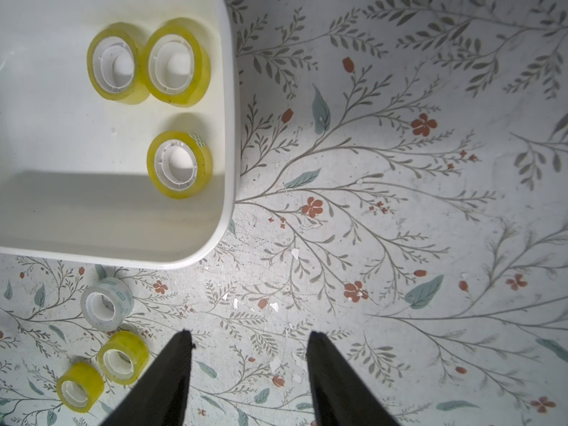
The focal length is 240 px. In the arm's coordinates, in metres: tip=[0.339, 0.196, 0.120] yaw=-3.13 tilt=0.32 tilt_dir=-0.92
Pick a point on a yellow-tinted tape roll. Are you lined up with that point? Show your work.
Yellow-tinted tape roll: at (124, 354)
Going straight down, the gripper lands at: (280, 244)
Error right in the picture ≈ -0.161 m
Error up in the picture ≈ -0.122 m
Picture right, in the arm's axes = (cos(yaw), sin(yaw)) = (cos(-3.13), sin(-3.13)) = (-1.000, -0.012)
Picture up, in the arm's axes = (-sin(yaw), cos(yaw)) = (0.012, -1.000)
Move = error right * picture right + error up * picture up = -0.161 * (-1.000, -0.012) + (-0.122) * (0.012, -1.000) = (0.160, 0.124) m
Goal = tip + move = (0.339, 0.196) + (0.160, 0.124) = (0.499, 0.320) m
Distance to move = sqrt(0.160^2 + 0.124^2) = 0.202 m
Lined up (within 0.02 m)? 0.202 >= 0.02, so no
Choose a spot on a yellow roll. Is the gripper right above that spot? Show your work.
Yellow roll: at (81, 383)
Going straight down, the gripper lands at: (280, 244)
Error right in the picture ≈ -0.216 m
Error up in the picture ≈ -0.164 m
Picture right, in the arm's axes = (cos(yaw), sin(yaw)) = (cos(-3.13), sin(-3.13)) = (-1.000, -0.012)
Picture up, in the arm's axes = (-sin(yaw), cos(yaw)) = (0.012, -1.000)
Move = error right * picture right + error up * picture up = -0.216 * (-1.000, -0.012) + (-0.164) * (0.012, -1.000) = (0.214, 0.167) m
Goal = tip + move = (0.339, 0.196) + (0.214, 0.167) = (0.553, 0.363) m
Distance to move = sqrt(0.214^2 + 0.167^2) = 0.271 m
Lined up (within 0.02 m)? 0.271 >= 0.02, so no
